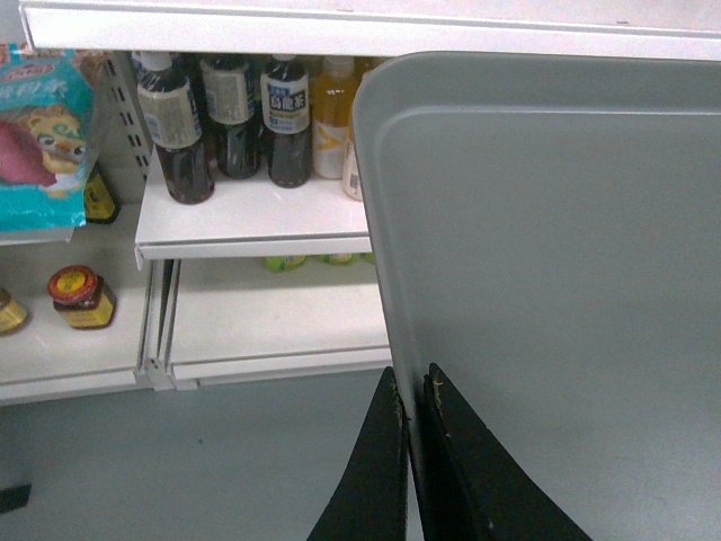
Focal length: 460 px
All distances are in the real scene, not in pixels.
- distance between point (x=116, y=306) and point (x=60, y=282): 11.7 centimeters
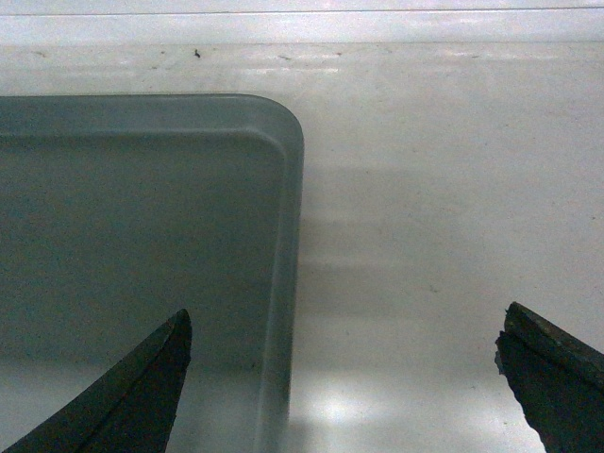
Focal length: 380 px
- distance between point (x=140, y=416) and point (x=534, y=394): 8.5 centimeters
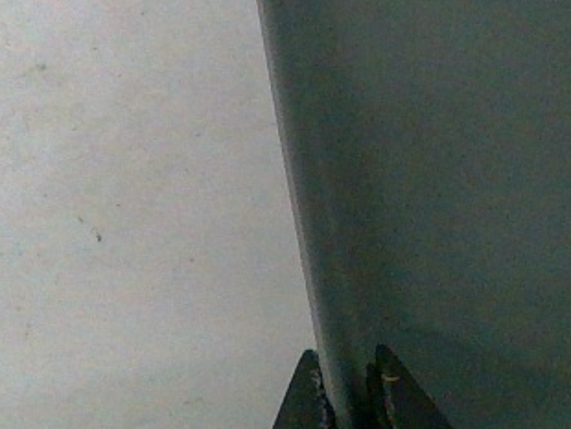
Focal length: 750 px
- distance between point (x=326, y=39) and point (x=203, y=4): 2.8 centimeters
